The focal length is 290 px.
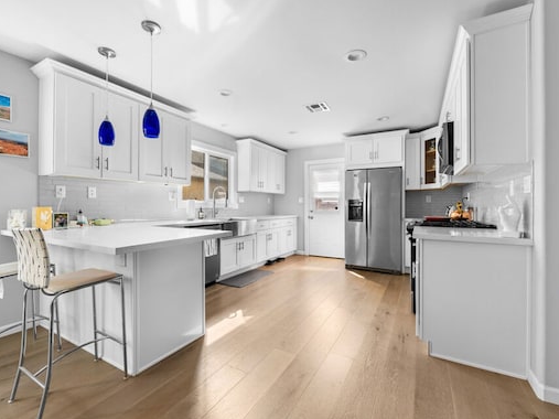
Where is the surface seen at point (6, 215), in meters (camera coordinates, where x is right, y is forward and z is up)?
(-2.34, 2.40, -0.06)

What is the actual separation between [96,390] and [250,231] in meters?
3.04

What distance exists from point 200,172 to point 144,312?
3002 mm

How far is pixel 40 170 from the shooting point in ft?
8.50

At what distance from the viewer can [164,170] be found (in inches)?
138

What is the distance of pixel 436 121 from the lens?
4469mm

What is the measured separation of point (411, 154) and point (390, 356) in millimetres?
3694

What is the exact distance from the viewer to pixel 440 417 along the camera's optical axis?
145cm

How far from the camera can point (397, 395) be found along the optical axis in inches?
63.8

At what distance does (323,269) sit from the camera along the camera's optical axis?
4848 millimetres

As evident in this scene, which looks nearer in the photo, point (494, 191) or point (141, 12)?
point (141, 12)

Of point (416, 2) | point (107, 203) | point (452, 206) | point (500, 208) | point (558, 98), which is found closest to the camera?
point (558, 98)

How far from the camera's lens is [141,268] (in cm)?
185

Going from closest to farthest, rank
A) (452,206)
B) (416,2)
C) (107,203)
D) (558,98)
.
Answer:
(558,98)
(416,2)
(107,203)
(452,206)

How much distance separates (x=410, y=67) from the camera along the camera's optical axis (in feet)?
9.08

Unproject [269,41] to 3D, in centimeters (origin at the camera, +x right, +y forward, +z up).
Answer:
(-8, 230, 133)

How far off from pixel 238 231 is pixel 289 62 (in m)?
2.38

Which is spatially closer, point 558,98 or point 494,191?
point 558,98

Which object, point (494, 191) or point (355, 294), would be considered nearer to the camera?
point (494, 191)

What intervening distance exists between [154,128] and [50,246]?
1340mm

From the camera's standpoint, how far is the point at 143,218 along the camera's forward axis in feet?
11.8

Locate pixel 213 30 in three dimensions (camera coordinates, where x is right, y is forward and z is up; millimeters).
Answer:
(-491, 2137, 1317)

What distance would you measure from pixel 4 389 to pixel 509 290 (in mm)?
3122
